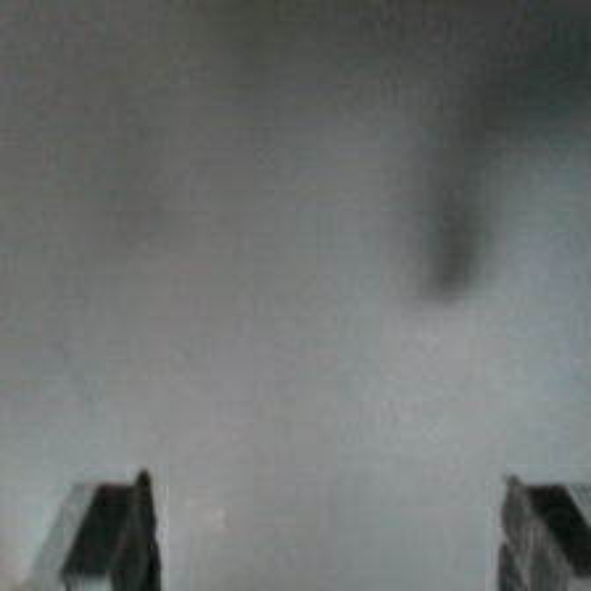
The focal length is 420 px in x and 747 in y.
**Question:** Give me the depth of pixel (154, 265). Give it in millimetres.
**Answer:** Around 109 mm.

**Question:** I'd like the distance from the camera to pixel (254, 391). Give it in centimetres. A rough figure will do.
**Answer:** That's 12 cm.

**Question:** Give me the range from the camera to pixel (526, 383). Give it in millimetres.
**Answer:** Around 109 mm.

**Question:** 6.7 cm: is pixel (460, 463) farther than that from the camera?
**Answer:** yes

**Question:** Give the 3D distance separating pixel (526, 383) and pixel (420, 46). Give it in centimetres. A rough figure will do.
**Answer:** 6 cm or so.

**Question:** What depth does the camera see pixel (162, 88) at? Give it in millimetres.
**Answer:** It's about 98 mm away.

